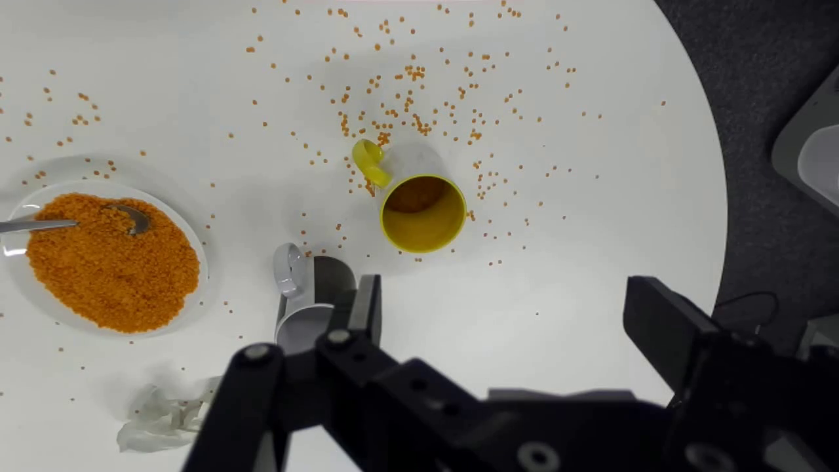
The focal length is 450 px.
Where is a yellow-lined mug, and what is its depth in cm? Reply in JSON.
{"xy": [421, 200], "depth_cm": 50.1}
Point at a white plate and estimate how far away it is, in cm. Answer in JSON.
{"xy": [103, 189], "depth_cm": 43.7}
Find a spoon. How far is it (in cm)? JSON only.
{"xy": [135, 214], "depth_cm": 45.0}
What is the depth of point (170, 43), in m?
0.40
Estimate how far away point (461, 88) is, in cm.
46.4
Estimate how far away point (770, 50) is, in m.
1.34
